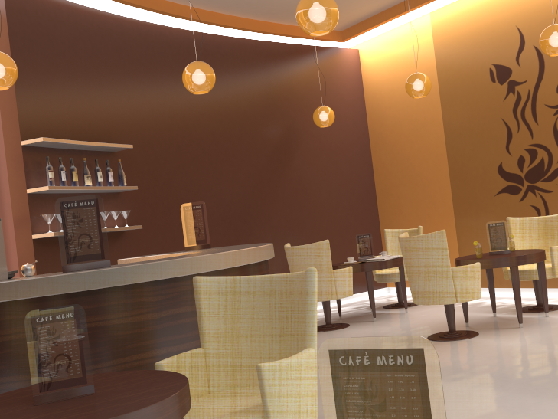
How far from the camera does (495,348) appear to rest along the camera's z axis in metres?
5.51

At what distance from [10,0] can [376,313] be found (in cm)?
529

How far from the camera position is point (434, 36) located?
9.18 m

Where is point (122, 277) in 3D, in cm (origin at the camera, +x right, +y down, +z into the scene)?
(-83, 36, 365)

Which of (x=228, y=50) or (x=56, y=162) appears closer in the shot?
(x=56, y=162)

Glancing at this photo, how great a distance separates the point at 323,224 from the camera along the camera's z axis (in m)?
9.77

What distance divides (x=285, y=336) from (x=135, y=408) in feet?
3.66

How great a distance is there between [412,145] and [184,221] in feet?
15.5

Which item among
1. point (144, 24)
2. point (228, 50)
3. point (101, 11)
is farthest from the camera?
point (228, 50)

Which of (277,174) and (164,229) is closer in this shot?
(164,229)

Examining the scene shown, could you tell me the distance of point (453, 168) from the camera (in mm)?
9080

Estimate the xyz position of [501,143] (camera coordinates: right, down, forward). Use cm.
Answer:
(279, -83, 840)

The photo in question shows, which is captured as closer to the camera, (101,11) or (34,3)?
(34,3)

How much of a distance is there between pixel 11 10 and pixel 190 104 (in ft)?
8.27

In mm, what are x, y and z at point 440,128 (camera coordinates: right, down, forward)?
(2212, -1111, 9220)

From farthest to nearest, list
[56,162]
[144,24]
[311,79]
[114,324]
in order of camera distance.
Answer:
[311,79] > [144,24] > [56,162] > [114,324]

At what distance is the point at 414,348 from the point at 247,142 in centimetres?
815

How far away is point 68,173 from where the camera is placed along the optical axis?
6.88m

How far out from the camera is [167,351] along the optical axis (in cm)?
380

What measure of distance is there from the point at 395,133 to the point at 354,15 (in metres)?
1.79

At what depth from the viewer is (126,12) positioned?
795 centimetres

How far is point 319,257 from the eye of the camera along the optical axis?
7.39 m

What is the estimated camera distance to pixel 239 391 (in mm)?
3181
